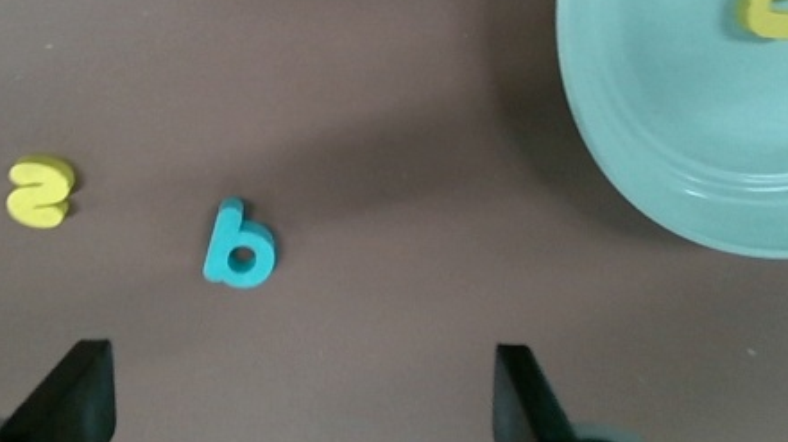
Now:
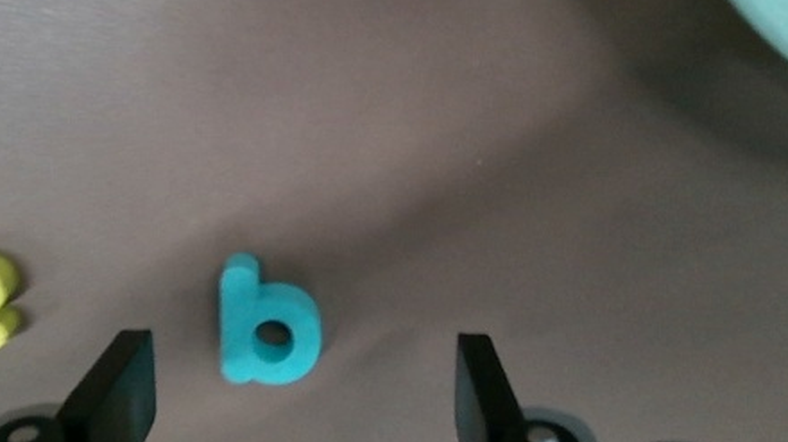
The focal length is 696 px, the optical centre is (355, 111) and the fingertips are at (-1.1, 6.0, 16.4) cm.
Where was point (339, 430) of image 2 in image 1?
[271, 324]
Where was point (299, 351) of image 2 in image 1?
[258, 269]
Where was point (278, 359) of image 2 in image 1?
[243, 271]
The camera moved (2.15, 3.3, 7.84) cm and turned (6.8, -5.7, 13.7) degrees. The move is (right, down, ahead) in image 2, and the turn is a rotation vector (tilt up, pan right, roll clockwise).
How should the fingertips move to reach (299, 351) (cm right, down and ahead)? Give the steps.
In image 1: (258, 269)
Lens distortion: small
Corrected for the turn = (258, 269) rotated by (-6.8, 5.7, -13.7) degrees = (376, 368)
Disparity in x = 376 - 299 = 77 px
Pixels from centre = 376 - 355 = 21 px
Depth = (focal length * move right - pixels from centre * move ahead) / disparity = (696 * 2.15 - 21 * 7.84) / 77 = (1496.4 - 164.64) / 77 = 1331.76 / 77 = 17.3 cm
Right of the camera = (x - centre x) * depth / focal length = (299 - 355) * 17.3 / 696 = -1.4 cm
Down from the camera = (y - centre y) * depth / focal length = (351 - 111) * 17.3 / 696 = 6.0 cm
From the fingertips = (right, down, depth) - fingertips = (-1.4, 6.0, 17.3) - (-1.1, 6.0, 16.4) = (-0.3, 0.0, 0.9) cm
Between the fingers? maybe
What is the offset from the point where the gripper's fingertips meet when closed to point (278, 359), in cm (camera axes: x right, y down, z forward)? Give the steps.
In image 1: (243, 271)
Lens distortion: small
Corrected for the turn = (243, 271) rotated by (-6.8, 5.7, -13.7) degrees = (362, 373)
Disparity in x = 362 - 278 = 84 px
Pixels from centre = 362 - 355 = 7 px
Depth = (focal length * move right - pixels from centre * move ahead) / disparity = (696 * 2.15 - 7 * 7.84) / 84 = (1496.4 - 54.88) / 84 = 1441.52 / 84 = 17.2 cm
Right of the camera = (x - centre x) * depth / focal length = (278 - 355) * 17.2 / 696 = -1.9 cm
Down from the camera = (y - centre y) * depth / focal length = (359 - 111) * 17.2 / 696 = 6.1 cm
From the fingertips = (right, down, depth) - fingertips = (-1.9, 6.1, 17.2) - (-1.1, 6.0, 16.4) = (-0.8, 0.1, 0.8) cm
Between the fingers? maybe
